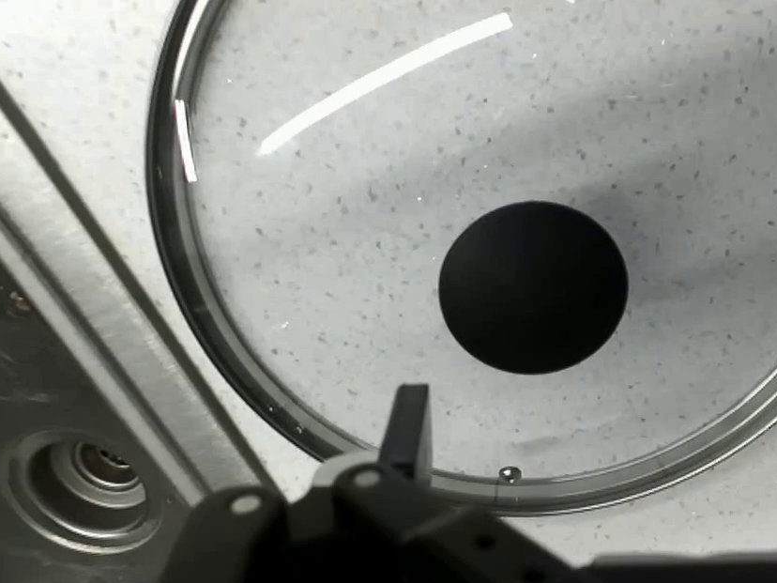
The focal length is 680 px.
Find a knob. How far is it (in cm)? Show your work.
Location: (533, 288)
Edges: (449, 330), (617, 246)
Size in the image = √((617 - 449)² + (330 - 246)²) = 188 px
Physical size ≈ 5.8 cm
Depth = focal length · physical size / size in the image = 680 · 5.8 / 188 = 21.0 cm
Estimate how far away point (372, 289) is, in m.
0.283
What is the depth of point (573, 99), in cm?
24.7
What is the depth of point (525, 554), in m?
0.088
